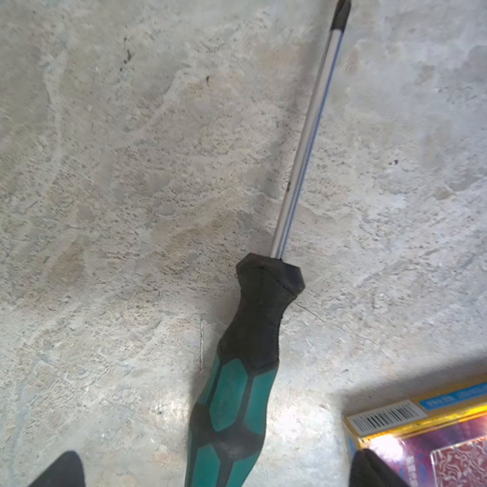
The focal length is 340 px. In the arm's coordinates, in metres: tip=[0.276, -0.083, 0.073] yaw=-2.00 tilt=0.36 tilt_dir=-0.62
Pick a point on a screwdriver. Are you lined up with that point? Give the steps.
Screwdriver: pixel (236, 411)
Spot straight below the gripper: (211, 385)
Gap right in the image ≈ 0.009 m
Gap up in the image ≈ -0.008 m
Image right, in the arm's axes = (cos(yaw), sin(yaw)) = (cos(-2.00), sin(-2.00)) = (-0.416, -0.909)
Image up, in the arm's axes = (-sin(yaw), cos(yaw)) = (0.909, -0.416)
Move = gap right × image right + gap up × image up = 0.009 × (-0.416, -0.909) + (-0.008) × (0.909, -0.416) = (-0.011, -0.005) m
Target = tip + move = (0.276, -0.083) + (-0.011, -0.005) = (0.265, -0.088) m
Length of the move = √((-0.011)² + (-0.005)²) = 0.012 m
Lined up (within 0.02 m)? 0.012 < 0.02, so yes
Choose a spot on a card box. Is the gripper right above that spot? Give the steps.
Card box: pixel (484, 454)
Spot straight below the gripper: (211, 385)
Gap right in the image ≈ 0.123 m
Gap up in the image ≈ -0.036 m
Image right, in the arm's axes = (cos(yaw), sin(yaw)) = (cos(-2.00), sin(-2.00)) = (-0.416, -0.909)
Image up, in the arm's axes = (-sin(yaw), cos(yaw)) = (0.909, -0.416)
Move = gap right × image right + gap up × image up = 0.123 × (-0.416, -0.909) + (-0.036) × (0.909, -0.416) = (-0.084, -0.097) m
Target = tip + move = (0.276, -0.083) + (-0.084, -0.097) = (0.192, -0.180) m
Length of the move = √((-0.084)² + (-0.097)²) = 0.128 m
Lined up (within 0.02 m)? 0.128 ≥ 0.02, so no
